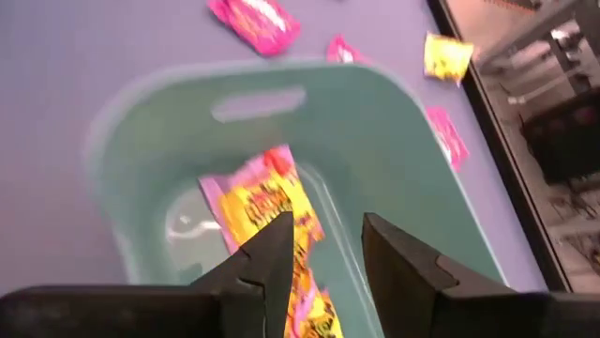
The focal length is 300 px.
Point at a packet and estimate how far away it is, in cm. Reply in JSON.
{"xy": [448, 53], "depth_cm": 41.7}
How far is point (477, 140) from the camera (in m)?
0.418
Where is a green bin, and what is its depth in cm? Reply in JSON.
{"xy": [354, 130], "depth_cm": 22.6}
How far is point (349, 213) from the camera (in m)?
0.266
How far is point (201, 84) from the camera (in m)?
0.142
